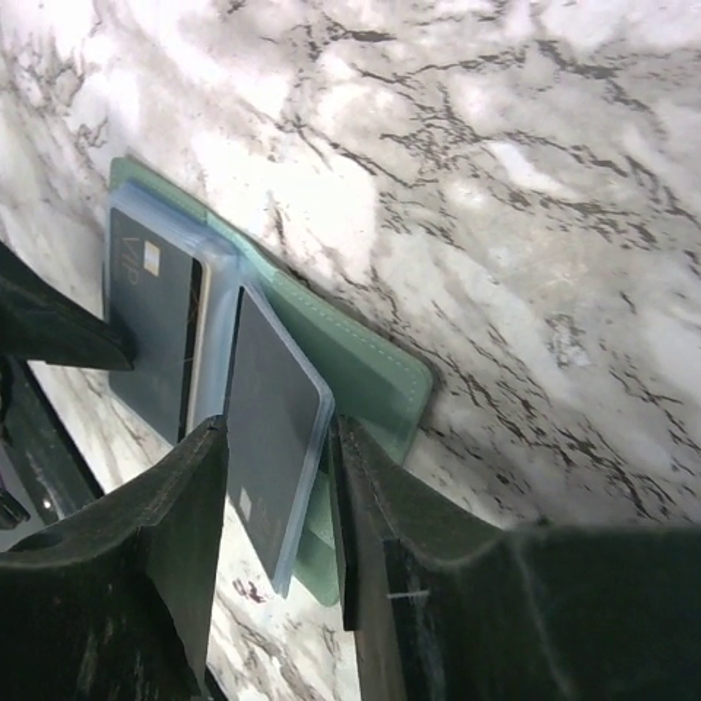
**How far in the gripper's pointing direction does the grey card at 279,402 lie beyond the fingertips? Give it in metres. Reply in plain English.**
Looks like 0.018 m.

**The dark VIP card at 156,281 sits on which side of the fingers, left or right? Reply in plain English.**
From what I can see, left.

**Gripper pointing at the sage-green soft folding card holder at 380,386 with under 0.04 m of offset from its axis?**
Yes

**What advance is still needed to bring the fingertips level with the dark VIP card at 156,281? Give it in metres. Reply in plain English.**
The dark VIP card at 156,281 is 0.071 m ahead.

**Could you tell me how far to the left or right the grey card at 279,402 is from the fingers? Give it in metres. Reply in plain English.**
0.001 m to the left.

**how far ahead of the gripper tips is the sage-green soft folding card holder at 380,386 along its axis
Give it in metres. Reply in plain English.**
Approximately 0.015 m.

